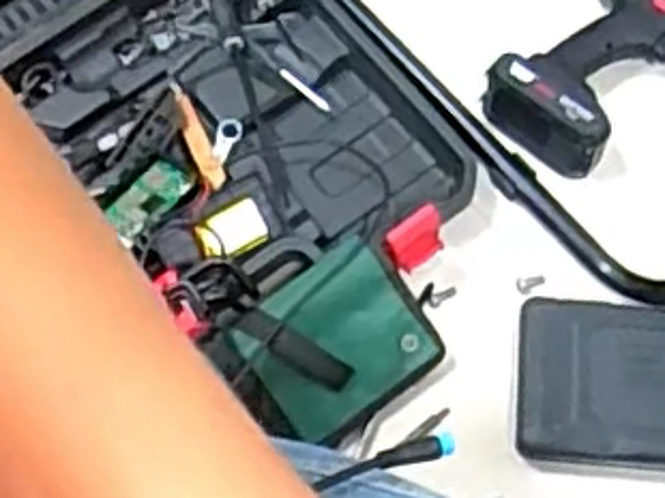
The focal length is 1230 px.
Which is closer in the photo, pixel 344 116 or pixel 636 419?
pixel 636 419

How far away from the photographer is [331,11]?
101.0cm

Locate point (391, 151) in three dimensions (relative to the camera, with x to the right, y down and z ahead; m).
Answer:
(0.048, -0.079, 0.988)

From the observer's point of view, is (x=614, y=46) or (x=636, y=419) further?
(x=614, y=46)

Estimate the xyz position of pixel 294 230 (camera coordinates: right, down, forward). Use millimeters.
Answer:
(-29, -14, 945)

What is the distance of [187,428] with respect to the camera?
226 mm

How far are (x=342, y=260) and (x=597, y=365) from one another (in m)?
0.201

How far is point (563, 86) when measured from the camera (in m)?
0.954

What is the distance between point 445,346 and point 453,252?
3.38 inches

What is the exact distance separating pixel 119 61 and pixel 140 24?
0.036 meters

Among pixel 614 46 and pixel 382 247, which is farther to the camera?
pixel 614 46

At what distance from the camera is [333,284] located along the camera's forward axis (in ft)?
2.896

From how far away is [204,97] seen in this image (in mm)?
1007

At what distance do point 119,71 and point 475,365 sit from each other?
0.378 m

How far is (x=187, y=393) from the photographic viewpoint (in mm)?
233

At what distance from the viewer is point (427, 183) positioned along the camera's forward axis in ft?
3.209

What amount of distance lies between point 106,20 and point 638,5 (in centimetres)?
43.5

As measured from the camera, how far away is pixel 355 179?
98.1 centimetres

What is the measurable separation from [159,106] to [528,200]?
0.303 meters

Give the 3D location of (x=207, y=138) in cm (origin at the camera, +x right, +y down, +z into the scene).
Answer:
(-10.0, -8.8, 98.0)

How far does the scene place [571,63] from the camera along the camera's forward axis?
0.961 metres
